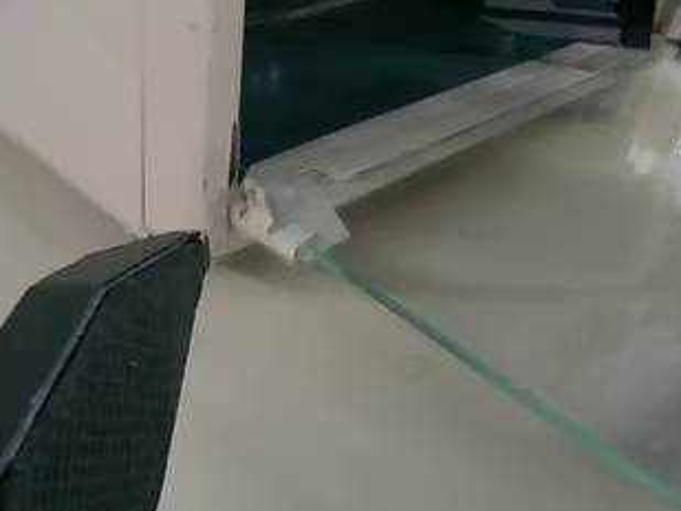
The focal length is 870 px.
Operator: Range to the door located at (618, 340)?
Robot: About 27.4 centimetres
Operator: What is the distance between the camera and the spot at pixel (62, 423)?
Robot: About 6.8 centimetres
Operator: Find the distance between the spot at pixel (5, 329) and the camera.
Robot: About 7.4 centimetres
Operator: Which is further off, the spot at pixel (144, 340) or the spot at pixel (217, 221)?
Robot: The spot at pixel (217, 221)
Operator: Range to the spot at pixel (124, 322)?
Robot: About 8.0 centimetres
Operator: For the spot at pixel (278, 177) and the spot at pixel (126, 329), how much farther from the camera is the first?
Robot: About 15.4 centimetres
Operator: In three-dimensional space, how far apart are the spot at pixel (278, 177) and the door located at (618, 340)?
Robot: About 12.2 centimetres
